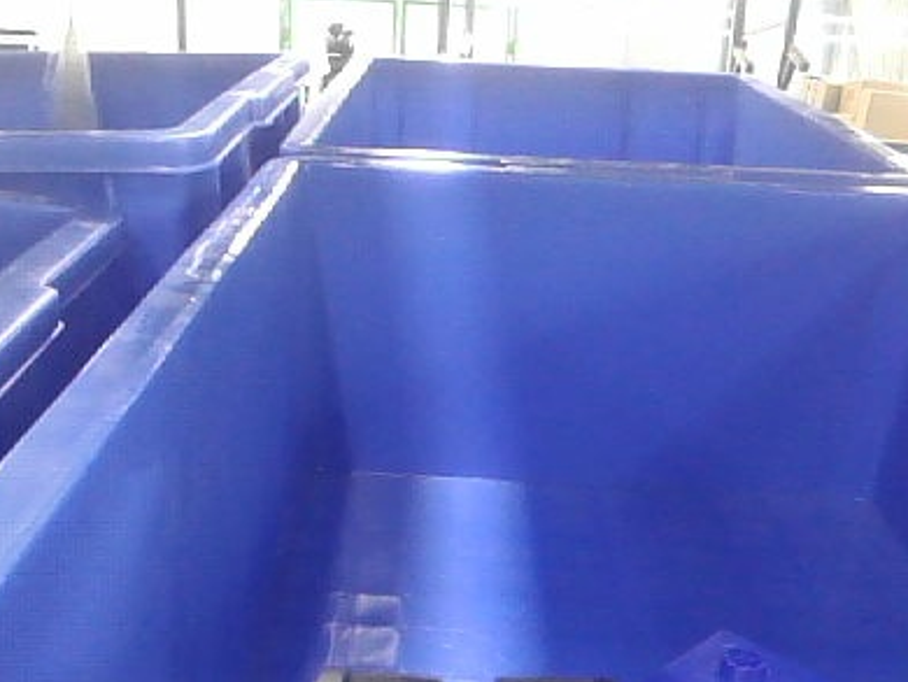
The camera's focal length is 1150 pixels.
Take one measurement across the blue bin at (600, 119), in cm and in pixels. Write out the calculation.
Real size ≈ 34.1 cm
Opposite edges: (312, 105), (863, 132)
Size in the image = √((863 - 312)² + (132 - 105)²) = 552 px
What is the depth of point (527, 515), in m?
0.589
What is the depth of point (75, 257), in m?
0.403
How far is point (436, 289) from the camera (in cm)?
58.5
